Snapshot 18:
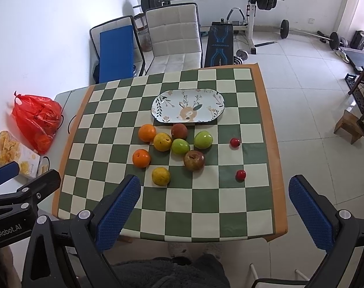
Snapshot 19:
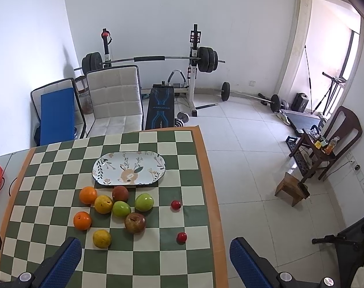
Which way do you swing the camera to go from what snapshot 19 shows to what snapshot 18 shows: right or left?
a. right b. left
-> b
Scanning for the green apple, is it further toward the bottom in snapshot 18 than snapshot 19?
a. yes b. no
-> b
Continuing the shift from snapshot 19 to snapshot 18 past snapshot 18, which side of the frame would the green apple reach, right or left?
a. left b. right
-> b
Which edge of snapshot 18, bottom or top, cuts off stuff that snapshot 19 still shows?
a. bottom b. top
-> b
